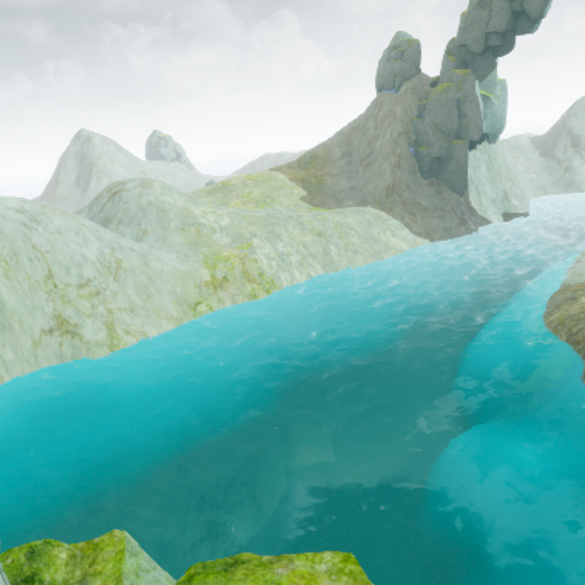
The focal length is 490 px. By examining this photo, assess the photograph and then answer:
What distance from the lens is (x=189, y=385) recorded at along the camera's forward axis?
88.8 ft

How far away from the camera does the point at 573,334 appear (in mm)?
23009

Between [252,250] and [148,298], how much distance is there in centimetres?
975

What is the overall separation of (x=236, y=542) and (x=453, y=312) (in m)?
27.3

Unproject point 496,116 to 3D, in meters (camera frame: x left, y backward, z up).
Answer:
(-21.80, -56.98, 18.41)

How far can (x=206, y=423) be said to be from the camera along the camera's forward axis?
25.6 m

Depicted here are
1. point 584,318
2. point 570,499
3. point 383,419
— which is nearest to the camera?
point 570,499

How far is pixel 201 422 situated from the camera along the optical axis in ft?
83.5

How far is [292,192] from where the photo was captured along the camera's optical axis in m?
53.2

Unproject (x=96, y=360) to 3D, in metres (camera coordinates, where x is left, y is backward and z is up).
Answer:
(10.76, -26.47, -3.81)

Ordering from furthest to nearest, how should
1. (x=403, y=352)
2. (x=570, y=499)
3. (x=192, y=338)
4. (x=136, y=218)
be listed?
1. (x=136, y=218)
2. (x=403, y=352)
3. (x=192, y=338)
4. (x=570, y=499)

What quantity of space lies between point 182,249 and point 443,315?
847 inches

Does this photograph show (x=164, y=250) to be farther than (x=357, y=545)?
Yes

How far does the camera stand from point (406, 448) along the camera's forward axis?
1156 inches

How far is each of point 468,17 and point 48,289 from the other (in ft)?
155

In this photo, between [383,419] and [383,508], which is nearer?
[383,508]

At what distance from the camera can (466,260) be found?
1899 inches

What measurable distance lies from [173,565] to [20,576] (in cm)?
1625

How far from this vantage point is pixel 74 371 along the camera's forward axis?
26245mm

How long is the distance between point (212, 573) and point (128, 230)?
34.5m

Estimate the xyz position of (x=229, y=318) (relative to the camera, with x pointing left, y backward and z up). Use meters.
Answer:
(4.25, -32.69, -1.90)

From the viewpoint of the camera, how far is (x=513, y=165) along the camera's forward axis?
70543 millimetres
